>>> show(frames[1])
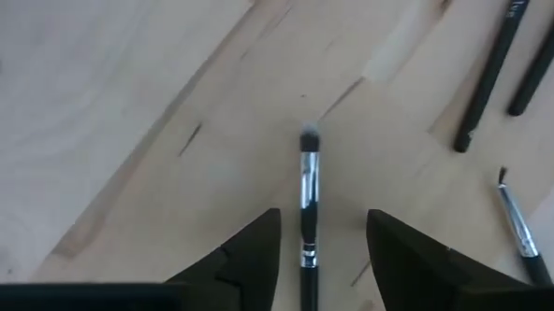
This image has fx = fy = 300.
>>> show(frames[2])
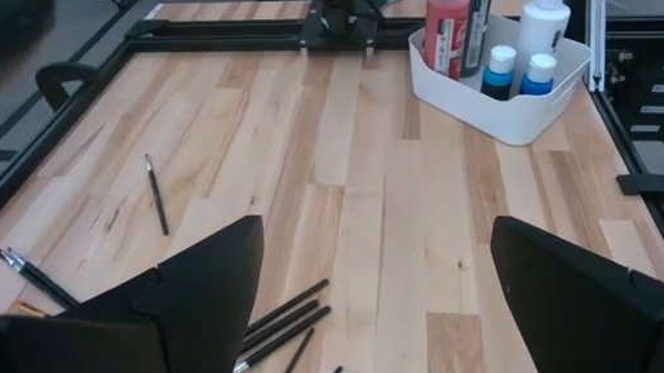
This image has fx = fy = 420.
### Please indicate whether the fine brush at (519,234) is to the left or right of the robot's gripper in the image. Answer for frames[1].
right

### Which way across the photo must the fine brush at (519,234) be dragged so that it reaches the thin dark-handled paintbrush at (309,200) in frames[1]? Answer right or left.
left

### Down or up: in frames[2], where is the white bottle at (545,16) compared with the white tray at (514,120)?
up

